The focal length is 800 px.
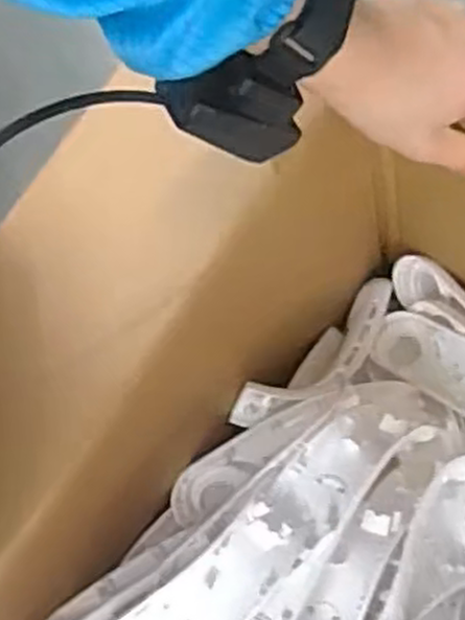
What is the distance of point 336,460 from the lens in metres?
0.47

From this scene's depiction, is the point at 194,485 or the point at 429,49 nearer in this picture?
the point at 429,49

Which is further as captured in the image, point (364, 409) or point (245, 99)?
point (364, 409)

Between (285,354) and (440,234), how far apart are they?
15.5cm

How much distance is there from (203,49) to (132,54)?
1.11 inches

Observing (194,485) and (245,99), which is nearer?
(245,99)

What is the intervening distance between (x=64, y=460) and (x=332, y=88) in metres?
0.23

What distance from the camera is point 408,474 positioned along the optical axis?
524 millimetres

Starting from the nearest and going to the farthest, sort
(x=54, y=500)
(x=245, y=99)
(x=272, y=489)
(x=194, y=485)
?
(x=245, y=99), (x=54, y=500), (x=272, y=489), (x=194, y=485)

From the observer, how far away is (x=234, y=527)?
1.385 ft

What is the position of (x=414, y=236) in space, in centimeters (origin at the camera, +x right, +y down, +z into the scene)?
(14.5, -5.8, 63.4)

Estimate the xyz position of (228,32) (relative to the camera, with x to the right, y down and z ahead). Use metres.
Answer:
(-0.001, -0.107, 0.323)

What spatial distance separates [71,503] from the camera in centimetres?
42.4

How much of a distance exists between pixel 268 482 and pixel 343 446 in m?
0.05

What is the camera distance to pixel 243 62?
1.176 feet

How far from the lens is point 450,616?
1.589 ft

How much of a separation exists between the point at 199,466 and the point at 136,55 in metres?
0.31

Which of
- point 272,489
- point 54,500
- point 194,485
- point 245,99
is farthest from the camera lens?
point 194,485

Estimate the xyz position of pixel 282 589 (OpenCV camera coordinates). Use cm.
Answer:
(2.8, 15.4, 42.8)

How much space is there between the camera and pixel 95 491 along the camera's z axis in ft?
1.45

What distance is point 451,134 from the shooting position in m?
0.41

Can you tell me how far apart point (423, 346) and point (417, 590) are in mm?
208

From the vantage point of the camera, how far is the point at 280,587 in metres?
0.43
